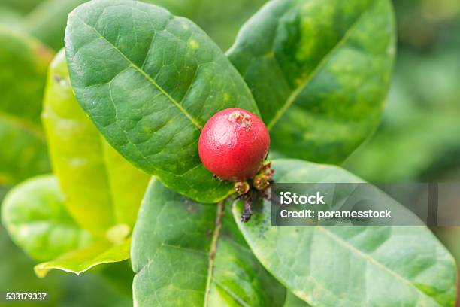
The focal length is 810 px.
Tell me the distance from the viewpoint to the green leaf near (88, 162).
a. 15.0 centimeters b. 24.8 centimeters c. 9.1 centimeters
a
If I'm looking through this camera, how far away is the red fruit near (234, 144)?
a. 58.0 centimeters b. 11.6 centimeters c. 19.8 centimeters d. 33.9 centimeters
b
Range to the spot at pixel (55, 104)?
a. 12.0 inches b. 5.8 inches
b
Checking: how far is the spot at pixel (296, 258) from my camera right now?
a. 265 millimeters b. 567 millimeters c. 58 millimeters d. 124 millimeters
d
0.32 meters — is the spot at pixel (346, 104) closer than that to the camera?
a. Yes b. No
a
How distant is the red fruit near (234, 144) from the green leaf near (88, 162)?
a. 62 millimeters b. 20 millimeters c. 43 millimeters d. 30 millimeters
c
